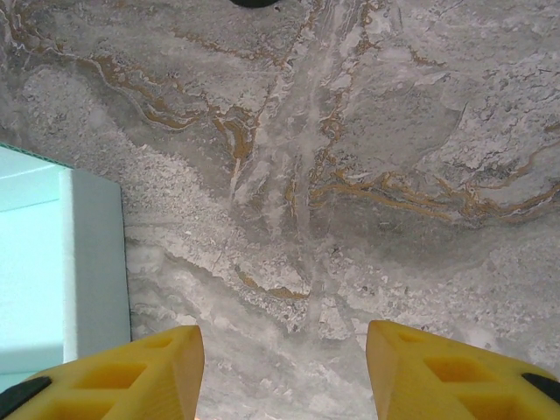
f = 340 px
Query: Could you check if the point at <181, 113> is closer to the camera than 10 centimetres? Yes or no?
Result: no
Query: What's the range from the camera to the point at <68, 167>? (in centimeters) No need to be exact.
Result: I'd say 16 centimetres.
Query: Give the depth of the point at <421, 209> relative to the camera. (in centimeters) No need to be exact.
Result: Roughly 16 centimetres.
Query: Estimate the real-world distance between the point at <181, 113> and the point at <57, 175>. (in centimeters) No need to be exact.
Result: I'd say 7 centimetres.
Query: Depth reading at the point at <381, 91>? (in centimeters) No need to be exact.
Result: 17 centimetres from the camera.
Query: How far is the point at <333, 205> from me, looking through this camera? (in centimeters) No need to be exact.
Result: It's roughly 17 centimetres from the lens.
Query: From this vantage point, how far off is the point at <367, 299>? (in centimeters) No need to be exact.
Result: Around 16 centimetres.
